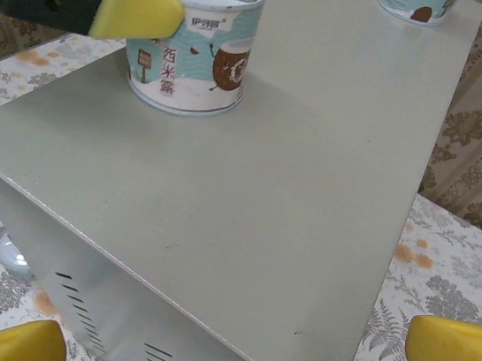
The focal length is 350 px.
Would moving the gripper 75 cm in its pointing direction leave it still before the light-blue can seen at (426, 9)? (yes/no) No
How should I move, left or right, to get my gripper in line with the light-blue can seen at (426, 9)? Right
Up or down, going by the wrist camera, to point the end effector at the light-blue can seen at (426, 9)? Up
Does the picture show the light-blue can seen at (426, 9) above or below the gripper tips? Above
